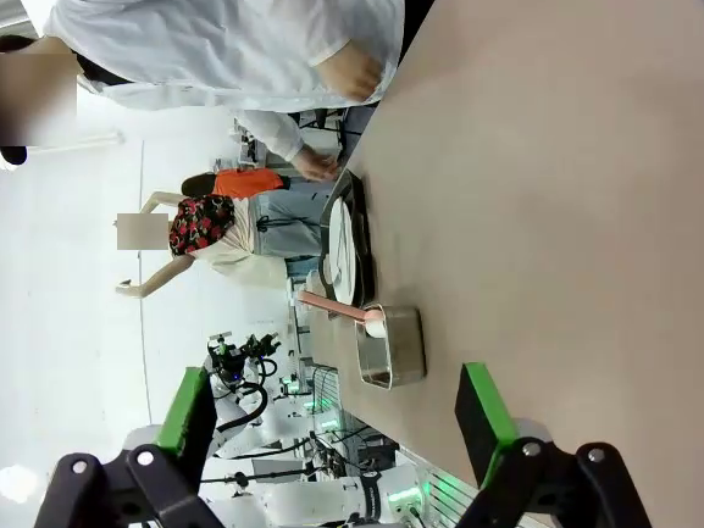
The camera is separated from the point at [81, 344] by 417 cm.
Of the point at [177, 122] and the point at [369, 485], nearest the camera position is the point at [369, 485].
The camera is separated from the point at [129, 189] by 456 cm.
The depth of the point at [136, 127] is 455 cm.
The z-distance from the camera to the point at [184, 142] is 482 cm.
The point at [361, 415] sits 98 cm from the camera.
